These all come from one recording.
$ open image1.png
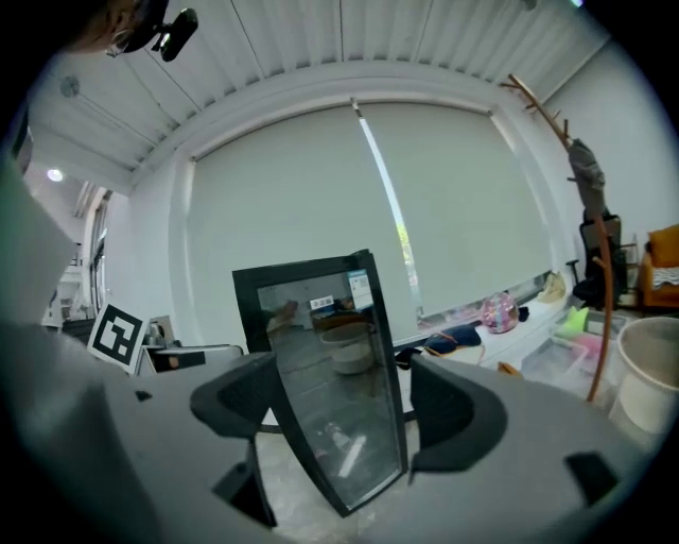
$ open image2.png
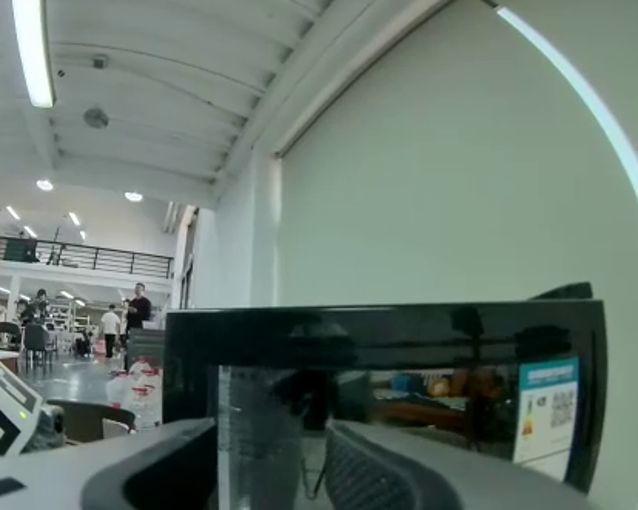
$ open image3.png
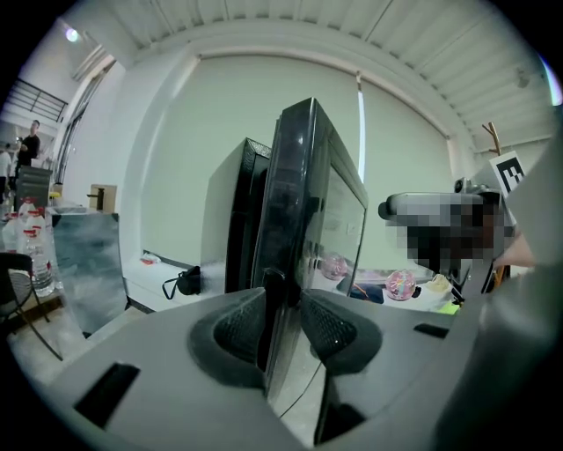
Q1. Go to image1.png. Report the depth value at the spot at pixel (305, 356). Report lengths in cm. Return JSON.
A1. {"value_cm": 33.1}

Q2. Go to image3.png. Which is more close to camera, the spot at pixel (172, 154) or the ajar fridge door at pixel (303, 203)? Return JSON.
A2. {"value": "ajar fridge door at pixel (303, 203)"}

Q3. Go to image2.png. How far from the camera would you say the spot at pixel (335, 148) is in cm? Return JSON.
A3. {"value_cm": 141.5}

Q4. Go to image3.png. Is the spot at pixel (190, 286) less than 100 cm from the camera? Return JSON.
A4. {"value": true}

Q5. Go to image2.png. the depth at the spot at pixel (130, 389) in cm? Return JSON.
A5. {"value_cm": 123.5}

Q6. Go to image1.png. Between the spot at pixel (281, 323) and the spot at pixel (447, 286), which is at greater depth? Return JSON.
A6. {"value": "spot at pixel (447, 286)"}

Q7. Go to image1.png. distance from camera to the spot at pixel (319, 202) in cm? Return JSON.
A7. {"value_cm": 105.8}

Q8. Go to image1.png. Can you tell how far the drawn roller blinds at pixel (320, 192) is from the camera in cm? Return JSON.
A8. {"value_cm": 106.0}

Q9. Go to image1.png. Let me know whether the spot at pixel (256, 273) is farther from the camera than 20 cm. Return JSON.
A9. {"value": true}

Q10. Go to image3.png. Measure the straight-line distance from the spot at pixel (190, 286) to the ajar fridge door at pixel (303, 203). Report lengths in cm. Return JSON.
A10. {"value_cm": 86.6}

